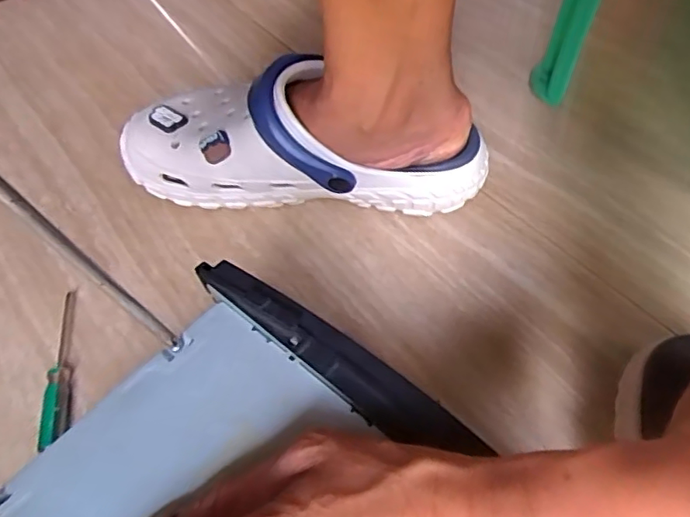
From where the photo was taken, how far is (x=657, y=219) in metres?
0.422

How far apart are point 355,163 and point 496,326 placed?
0.500 feet

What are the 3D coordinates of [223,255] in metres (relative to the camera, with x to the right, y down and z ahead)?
(-0.090, -0.003, 0.444)

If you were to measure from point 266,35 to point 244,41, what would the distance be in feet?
0.084

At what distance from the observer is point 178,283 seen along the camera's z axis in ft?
1.415

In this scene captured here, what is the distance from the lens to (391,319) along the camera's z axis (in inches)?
15.34

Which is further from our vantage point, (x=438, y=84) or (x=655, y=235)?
(x=655, y=235)

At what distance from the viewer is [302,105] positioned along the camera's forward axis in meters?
0.391

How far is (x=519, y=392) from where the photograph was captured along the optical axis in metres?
0.347

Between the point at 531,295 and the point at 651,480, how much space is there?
0.878 feet

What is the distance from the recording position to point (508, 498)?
0.150 metres

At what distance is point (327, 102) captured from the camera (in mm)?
365

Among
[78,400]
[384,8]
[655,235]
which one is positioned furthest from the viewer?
[655,235]

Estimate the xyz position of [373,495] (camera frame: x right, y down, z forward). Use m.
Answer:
(0.009, 0.068, 0.160)

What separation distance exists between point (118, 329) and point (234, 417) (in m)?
0.203

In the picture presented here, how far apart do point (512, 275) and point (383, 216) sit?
11.5cm

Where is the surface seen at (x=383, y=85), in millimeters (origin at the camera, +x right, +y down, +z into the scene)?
(25, -107, 345)

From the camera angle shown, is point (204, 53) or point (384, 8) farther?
point (204, 53)

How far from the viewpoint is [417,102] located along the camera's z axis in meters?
0.366

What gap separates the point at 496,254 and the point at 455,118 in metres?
0.105

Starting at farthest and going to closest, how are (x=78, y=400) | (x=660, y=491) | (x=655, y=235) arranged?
1. (x=655, y=235)
2. (x=78, y=400)
3. (x=660, y=491)

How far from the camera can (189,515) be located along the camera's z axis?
0.641ft

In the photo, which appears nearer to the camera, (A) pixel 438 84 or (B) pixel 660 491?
(B) pixel 660 491
